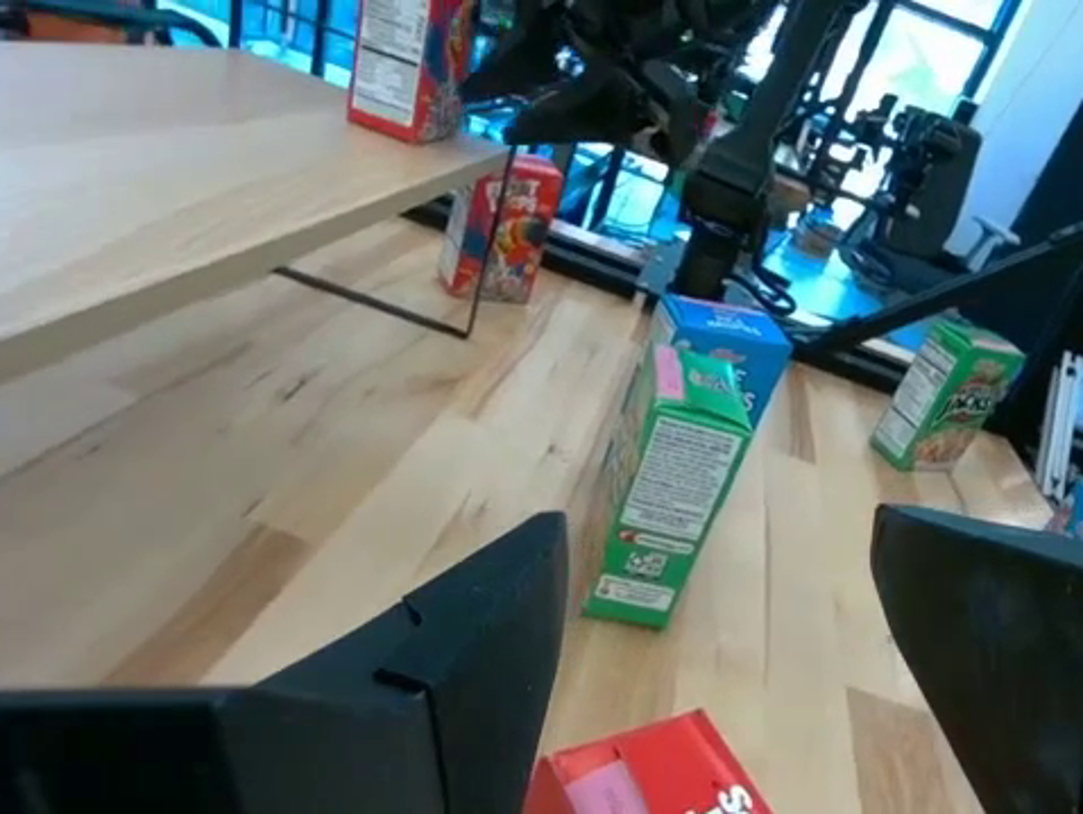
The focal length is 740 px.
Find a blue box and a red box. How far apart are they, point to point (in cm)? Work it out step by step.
Blue box: pixel (730, 332), depth ≈ 41.1 cm
Red box: pixel (413, 32), depth ≈ 40.3 cm
Offset in the image plane ≈ 24.1 cm
Depth offset = 41.1 - 40.3 = 0.8 cm
Total distance = √(offset in the image plane² + depth offset²) = √(24.1² + 0.8²) = 24.1 cm
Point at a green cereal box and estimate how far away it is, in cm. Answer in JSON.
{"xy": [680, 434], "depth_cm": 30.7}
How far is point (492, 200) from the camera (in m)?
0.592
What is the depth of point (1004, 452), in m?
0.760
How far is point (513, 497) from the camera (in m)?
0.421
